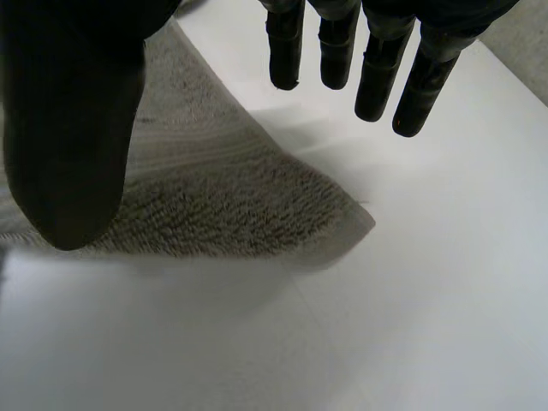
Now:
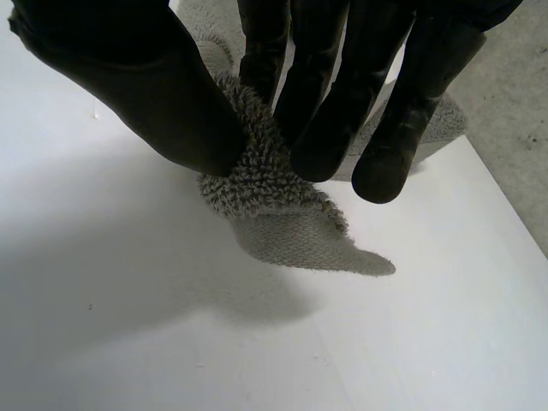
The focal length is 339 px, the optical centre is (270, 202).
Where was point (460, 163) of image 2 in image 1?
[519, 120]
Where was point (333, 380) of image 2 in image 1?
out of view
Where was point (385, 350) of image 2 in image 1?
[451, 395]
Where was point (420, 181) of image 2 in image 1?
[471, 159]
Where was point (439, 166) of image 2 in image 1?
[493, 132]
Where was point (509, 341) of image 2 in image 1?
out of view
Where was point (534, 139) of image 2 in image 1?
out of view
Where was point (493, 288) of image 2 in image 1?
out of view
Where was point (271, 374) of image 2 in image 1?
out of view
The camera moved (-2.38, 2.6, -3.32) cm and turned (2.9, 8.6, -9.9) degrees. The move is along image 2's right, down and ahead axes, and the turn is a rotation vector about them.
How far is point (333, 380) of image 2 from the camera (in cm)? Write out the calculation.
Same point in image 1: out of view, so can't triangulate
Depth by eye ≈ 17.0 cm
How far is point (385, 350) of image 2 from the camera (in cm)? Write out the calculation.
Same point in image 1: (451, 395)
Lens distortion: small
Corrected for the turn = (451, 395) rotated by (-2.9, -8.6, 9.9) degrees = (360, 430)
Disparity in y = 430 − 350 = 80 px
Pixels from centre = 430 − 202 = 228 px
Depth = (focal length × move down − pixels from centre × move ahead) / disparity = (339 × 2.6 − 228 × (-3.32)) / 80 = (881.4 − (-756.96)) / 80 = 1638.36 / 80 = 20.5 cm
